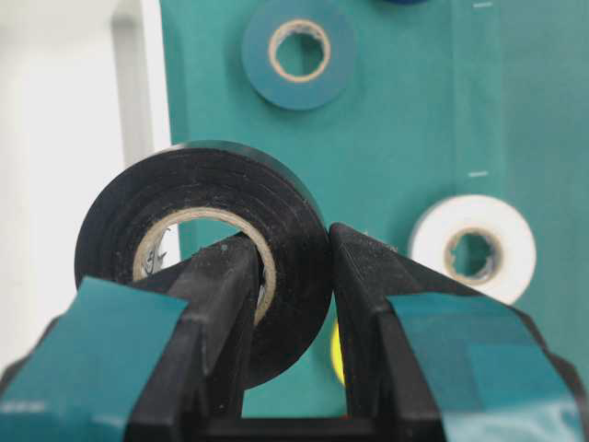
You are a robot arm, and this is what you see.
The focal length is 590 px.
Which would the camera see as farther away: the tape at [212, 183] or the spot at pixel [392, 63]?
The spot at pixel [392, 63]

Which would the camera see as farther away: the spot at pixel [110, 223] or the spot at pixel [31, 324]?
The spot at pixel [31, 324]

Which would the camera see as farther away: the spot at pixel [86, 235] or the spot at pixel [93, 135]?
The spot at pixel [93, 135]

